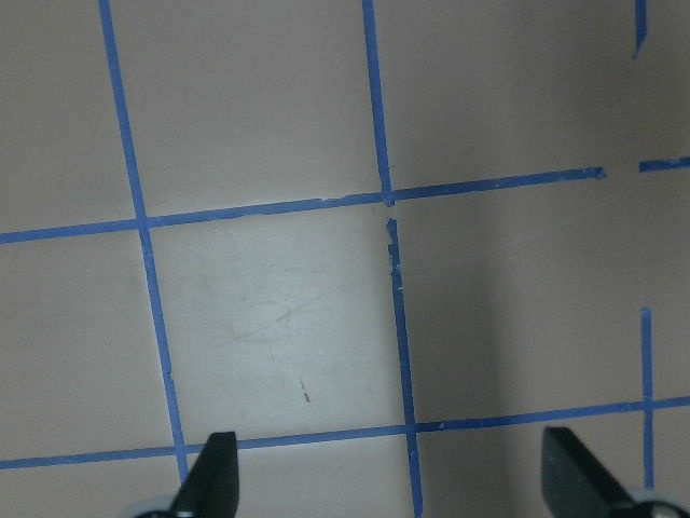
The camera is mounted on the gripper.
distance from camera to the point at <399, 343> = 50.0 cm.
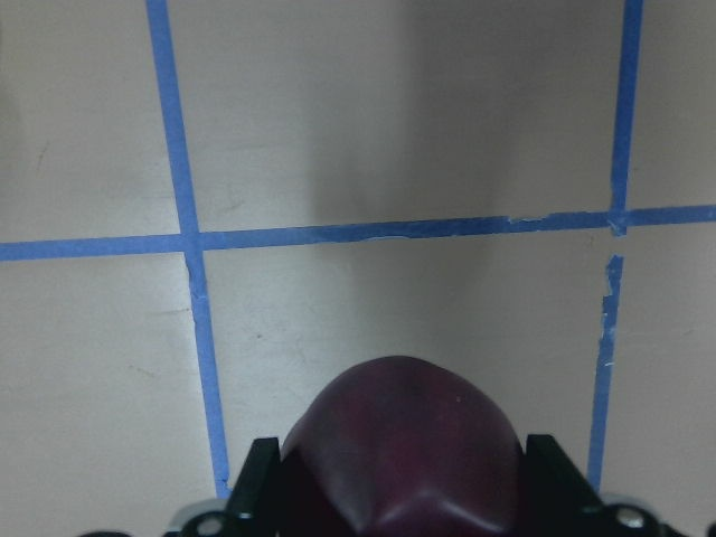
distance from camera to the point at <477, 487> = 12.4 cm.
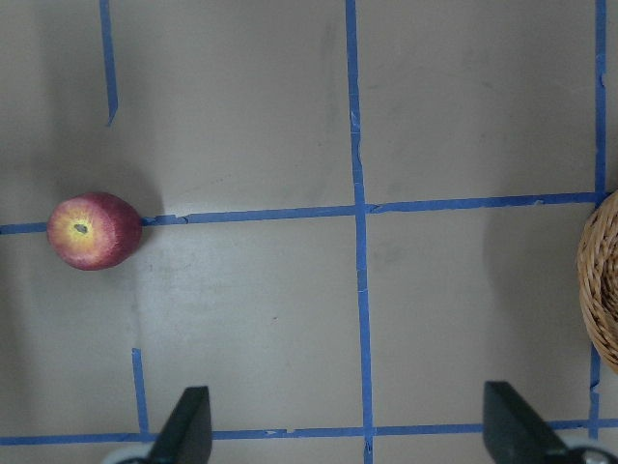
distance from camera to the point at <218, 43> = 44.0 cm.
